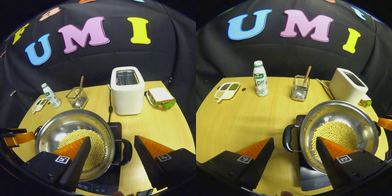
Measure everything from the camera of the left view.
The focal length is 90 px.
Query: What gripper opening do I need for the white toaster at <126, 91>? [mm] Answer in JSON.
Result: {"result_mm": 110}
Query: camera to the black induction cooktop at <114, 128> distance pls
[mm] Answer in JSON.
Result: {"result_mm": 288}
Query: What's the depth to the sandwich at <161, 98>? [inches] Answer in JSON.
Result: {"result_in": 13.6}
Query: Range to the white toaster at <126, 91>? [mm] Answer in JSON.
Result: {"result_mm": 274}
